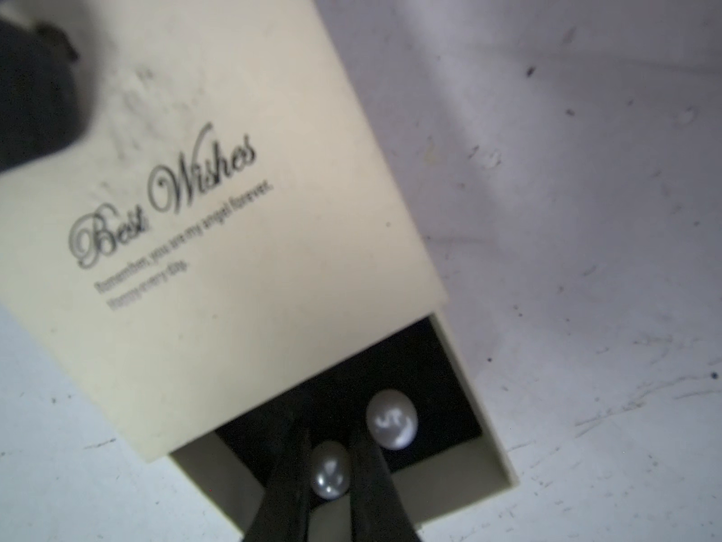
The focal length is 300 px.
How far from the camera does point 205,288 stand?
0.196ft

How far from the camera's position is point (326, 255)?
0.200 ft

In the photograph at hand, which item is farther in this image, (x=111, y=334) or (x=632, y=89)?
(x=632, y=89)

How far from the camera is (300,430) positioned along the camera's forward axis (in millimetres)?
89

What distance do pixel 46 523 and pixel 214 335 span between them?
0.14 meters

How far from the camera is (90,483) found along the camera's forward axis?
0.11 meters

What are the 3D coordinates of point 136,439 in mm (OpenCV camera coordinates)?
(-54, 38, 68)

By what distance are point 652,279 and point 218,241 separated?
133 millimetres

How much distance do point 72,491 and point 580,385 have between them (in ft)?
0.65

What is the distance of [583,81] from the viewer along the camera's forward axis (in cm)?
8.9

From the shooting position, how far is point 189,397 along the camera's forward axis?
6.6 centimetres

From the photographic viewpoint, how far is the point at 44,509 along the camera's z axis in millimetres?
111

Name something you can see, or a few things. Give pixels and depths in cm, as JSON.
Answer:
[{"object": "cream jewelry box", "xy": [228, 187], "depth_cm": 5.5}]

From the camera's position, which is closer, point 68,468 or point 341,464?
point 341,464

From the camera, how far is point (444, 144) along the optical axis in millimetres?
89

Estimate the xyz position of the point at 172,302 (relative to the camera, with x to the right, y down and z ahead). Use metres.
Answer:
(-0.040, 0.006, 0.060)

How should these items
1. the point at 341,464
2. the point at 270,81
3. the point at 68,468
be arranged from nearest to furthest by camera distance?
1. the point at 270,81
2. the point at 341,464
3. the point at 68,468

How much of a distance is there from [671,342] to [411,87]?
12.1 centimetres
